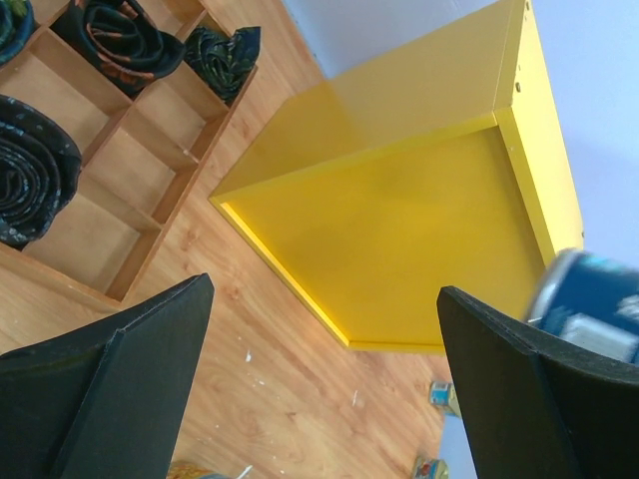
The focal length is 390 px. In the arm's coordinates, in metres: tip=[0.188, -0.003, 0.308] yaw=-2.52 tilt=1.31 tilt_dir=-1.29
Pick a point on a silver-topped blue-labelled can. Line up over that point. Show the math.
Silver-topped blue-labelled can: at (586, 299)
Going straight down, the gripper lands at: (48, 317)
Error right in the image ≈ 0.106 m
Error up in the image ≈ 0.004 m
Image right, in the arm's axes = (cos(yaw), sin(yaw)) = (cos(-2.52), sin(-2.52)) = (-0.813, -0.582)
Image up, in the arm's axes = (-sin(yaw), cos(yaw)) = (0.582, -0.813)
Move = error right * image right + error up * image up = 0.106 * (-0.813, -0.582) + 0.004 * (0.582, -0.813) = (-0.084, -0.065) m
Goal = tip + move = (0.188, -0.003) + (-0.084, -0.065) = (0.104, -0.068) m
Length of the move = sqrt((-0.084)^2 + (-0.065)^2) = 0.106 m
Lined up before the move (within 0.02 m)? 0.106 >= 0.02, so no
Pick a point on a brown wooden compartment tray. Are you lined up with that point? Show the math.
Brown wooden compartment tray: at (145, 147)
Going straight down, the gripper lands at: (48, 317)
Error right in the image ≈ 0.052 m
Error up in the image ≈ 0.183 m
Image right, in the arm's axes = (cos(yaw), sin(yaw)) = (cos(-2.52), sin(-2.52)) = (-0.813, -0.582)
Image up, in the arm's axes = (-sin(yaw), cos(yaw)) = (0.582, -0.813)
Move = error right * image right + error up * image up = 0.052 * (-0.813, -0.582) + 0.183 * (0.582, -0.813) = (0.064, -0.179) m
Goal = tip + move = (0.188, -0.003) + (0.064, -0.179) = (0.252, -0.182) m
Length of the move = sqrt(0.064^2 + (-0.179)^2) = 0.190 m
Lined up (within 0.02 m)? 0.190 >= 0.02, so no
